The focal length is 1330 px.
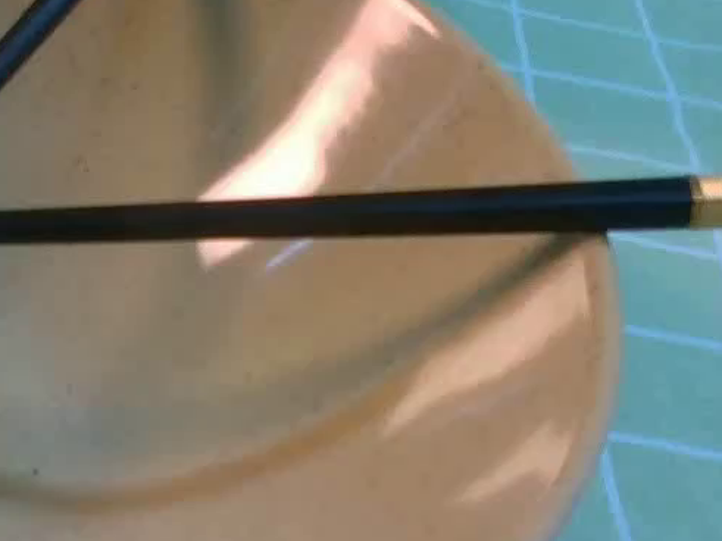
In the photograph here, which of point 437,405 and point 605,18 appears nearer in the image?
point 437,405

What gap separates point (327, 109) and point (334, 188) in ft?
0.056

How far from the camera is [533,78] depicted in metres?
0.392

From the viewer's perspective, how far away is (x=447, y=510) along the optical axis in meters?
0.188

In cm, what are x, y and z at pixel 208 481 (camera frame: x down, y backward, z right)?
(3.8, -23.4, -2.7)

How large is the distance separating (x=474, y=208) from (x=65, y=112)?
0.111 metres

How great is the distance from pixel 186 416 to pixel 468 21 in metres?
0.207

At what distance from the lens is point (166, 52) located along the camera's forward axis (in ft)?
0.900

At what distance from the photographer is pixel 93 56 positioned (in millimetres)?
275

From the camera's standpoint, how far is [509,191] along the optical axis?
201 mm

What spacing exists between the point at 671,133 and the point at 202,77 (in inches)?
6.25

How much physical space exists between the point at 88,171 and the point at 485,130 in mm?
86

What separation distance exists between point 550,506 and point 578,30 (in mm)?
276

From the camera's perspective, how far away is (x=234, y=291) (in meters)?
0.258

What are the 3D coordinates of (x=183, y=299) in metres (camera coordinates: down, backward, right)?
(0.006, -0.261, -0.035)

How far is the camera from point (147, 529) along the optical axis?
0.228m

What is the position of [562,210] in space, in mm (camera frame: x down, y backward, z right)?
(-9, -198, 29)

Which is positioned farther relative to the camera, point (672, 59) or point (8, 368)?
point (672, 59)

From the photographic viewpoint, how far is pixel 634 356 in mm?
309

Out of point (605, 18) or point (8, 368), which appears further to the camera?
point (605, 18)

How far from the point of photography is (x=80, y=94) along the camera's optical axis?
0.274 metres
